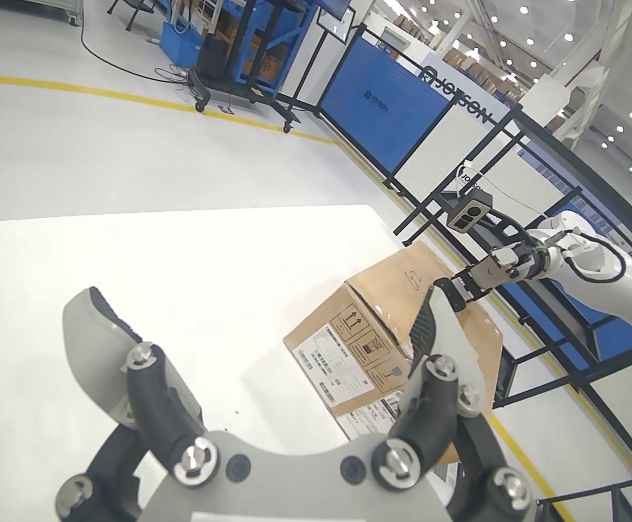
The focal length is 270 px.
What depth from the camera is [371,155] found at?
11.395ft

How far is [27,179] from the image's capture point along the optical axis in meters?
1.027

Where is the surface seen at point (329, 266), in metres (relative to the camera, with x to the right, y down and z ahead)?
(0.031, 0.012, 0.618)

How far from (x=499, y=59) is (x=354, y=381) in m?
5.804

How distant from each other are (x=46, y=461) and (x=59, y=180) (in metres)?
1.411

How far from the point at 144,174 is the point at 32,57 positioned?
4.393 feet

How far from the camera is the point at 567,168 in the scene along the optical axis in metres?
0.864

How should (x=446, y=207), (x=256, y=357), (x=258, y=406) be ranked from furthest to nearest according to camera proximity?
(x=446, y=207) → (x=256, y=357) → (x=258, y=406)

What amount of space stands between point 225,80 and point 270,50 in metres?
0.843

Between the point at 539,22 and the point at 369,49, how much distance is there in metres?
2.648

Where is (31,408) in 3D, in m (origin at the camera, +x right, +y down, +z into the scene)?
(-0.264, 0.136, 0.206)

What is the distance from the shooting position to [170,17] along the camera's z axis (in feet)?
8.596

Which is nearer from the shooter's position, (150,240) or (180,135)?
(150,240)

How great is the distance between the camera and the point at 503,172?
265.7 cm

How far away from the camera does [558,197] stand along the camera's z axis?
244.1 centimetres

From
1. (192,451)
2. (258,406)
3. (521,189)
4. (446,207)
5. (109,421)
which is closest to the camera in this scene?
(192,451)

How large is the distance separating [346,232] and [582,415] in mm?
3066

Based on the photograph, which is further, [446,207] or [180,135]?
[180,135]

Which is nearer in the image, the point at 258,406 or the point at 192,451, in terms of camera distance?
the point at 192,451

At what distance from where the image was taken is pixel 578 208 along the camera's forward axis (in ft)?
7.796

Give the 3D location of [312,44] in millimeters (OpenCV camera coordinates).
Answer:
(-39, -2438, 3089)

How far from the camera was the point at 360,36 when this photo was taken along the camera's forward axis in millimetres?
3310

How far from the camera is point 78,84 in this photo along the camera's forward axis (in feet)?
5.299
